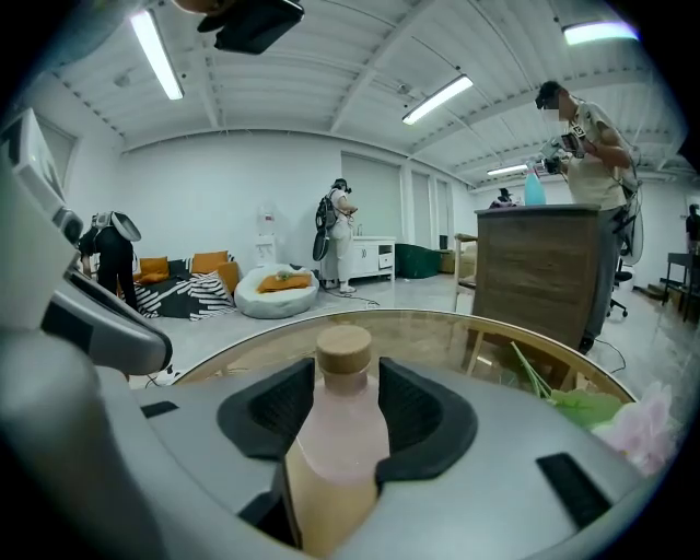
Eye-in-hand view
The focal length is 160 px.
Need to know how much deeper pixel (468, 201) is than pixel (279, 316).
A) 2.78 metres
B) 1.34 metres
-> A)
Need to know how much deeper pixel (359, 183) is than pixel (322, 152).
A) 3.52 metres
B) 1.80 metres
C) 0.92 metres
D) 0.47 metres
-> D)
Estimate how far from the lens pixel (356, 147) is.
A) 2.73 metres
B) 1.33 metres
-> A)
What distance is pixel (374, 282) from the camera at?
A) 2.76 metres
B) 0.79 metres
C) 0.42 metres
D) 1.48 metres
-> A)
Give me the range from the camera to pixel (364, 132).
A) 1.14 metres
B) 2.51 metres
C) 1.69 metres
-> B)
